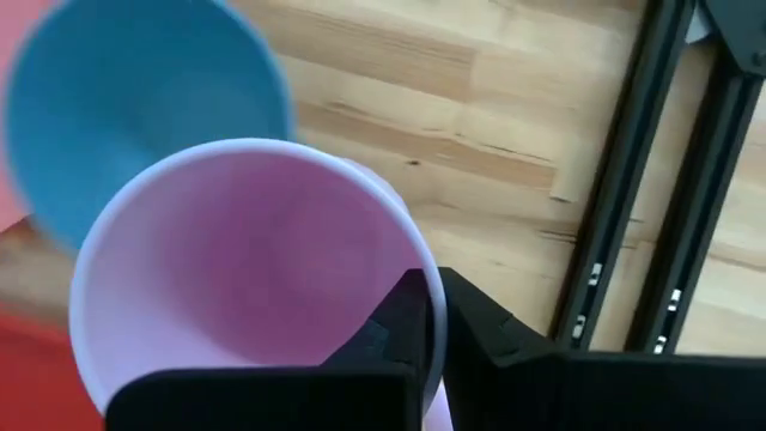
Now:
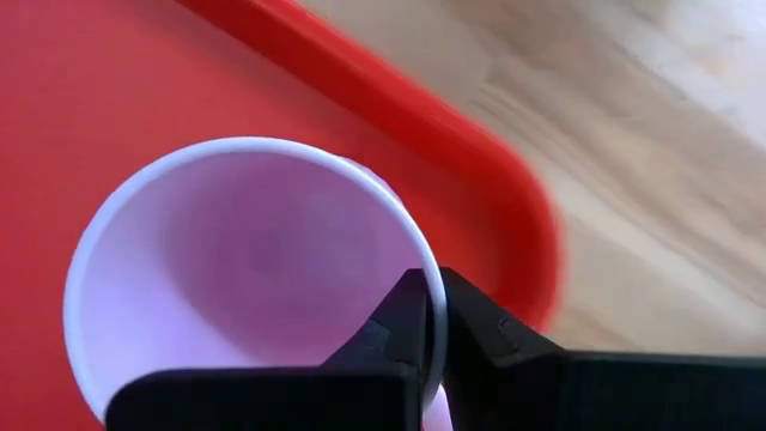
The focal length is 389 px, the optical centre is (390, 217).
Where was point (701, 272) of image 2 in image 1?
hidden
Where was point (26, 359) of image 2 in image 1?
out of view
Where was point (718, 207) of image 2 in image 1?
hidden
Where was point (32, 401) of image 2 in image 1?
out of view
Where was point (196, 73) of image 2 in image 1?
[17, 364]
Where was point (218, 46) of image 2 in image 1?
[25, 345]
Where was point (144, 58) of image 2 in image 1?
out of view
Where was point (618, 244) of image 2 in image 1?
hidden
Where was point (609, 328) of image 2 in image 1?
out of view
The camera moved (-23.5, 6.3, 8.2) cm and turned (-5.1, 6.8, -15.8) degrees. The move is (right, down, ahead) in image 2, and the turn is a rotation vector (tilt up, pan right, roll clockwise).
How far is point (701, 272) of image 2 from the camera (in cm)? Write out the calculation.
Match in image 1: hidden, so can't triangulate
Depth ≈ 20.8 cm
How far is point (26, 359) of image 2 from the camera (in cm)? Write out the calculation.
Match in image 1: out of view, so can't triangulate
Depth ≈ 18.0 cm
